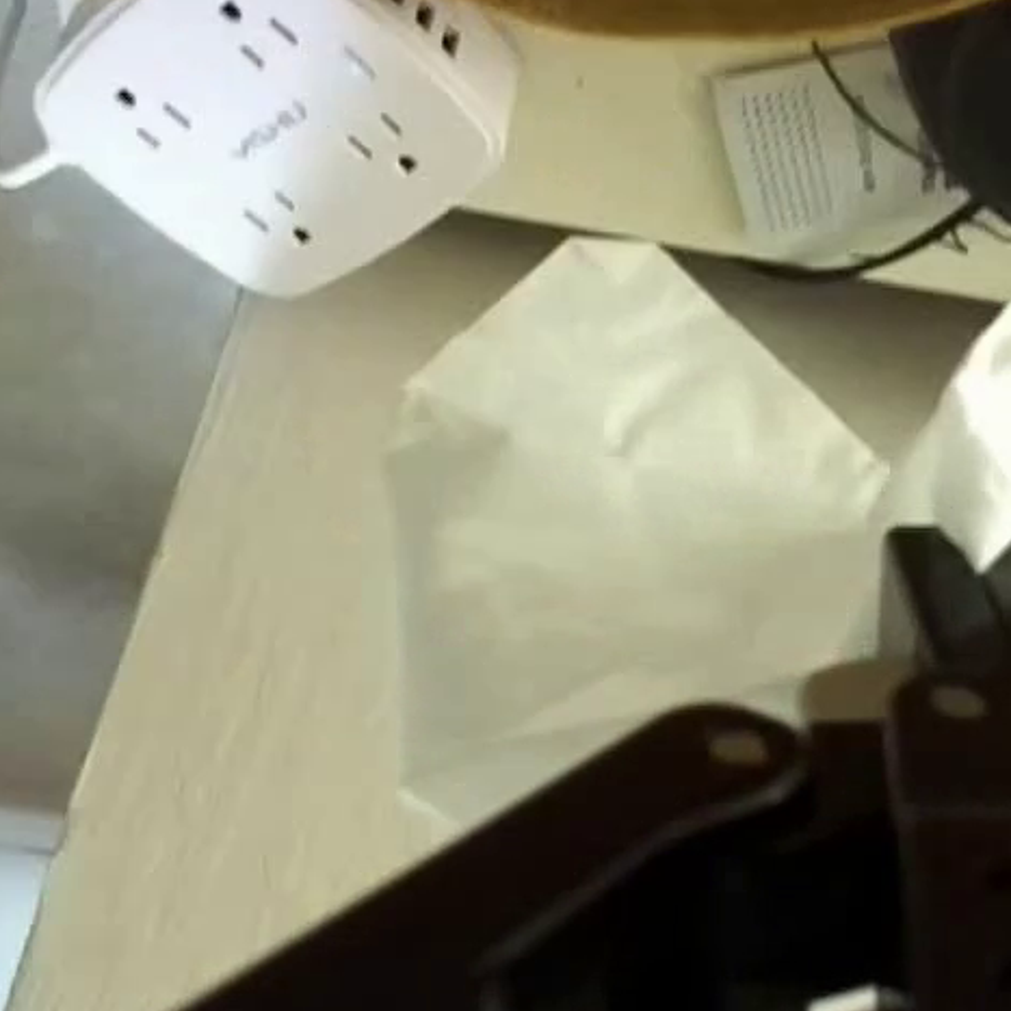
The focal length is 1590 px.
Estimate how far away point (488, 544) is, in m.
0.177
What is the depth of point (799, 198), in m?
0.489
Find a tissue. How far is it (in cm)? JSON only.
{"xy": [633, 529], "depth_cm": 17.5}
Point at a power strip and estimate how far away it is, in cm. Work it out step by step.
Location: (273, 98)
Edge pixels: (92, 10), (443, 216)
Apparent size = sqrt((443 - 92)**2 + (216 - 10)**2) = 407 px
Physical size ~ 10.6 cm
Distance from the camera = focal length * physical size / apparent size = 1590 * 10.6 / 407 = 41.4 cm
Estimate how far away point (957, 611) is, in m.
0.147
